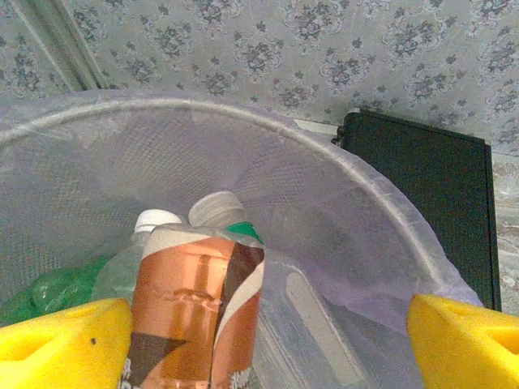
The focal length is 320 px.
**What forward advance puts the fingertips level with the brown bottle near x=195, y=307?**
2.9 centimetres

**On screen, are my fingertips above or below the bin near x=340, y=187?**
below

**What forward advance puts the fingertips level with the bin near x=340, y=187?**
8.0 centimetres

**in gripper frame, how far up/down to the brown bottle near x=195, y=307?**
down: 2.7 centimetres

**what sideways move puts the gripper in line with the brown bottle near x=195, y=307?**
left: 3.0 centimetres

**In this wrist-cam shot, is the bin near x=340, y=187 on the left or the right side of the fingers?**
right

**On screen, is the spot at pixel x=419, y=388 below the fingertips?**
yes

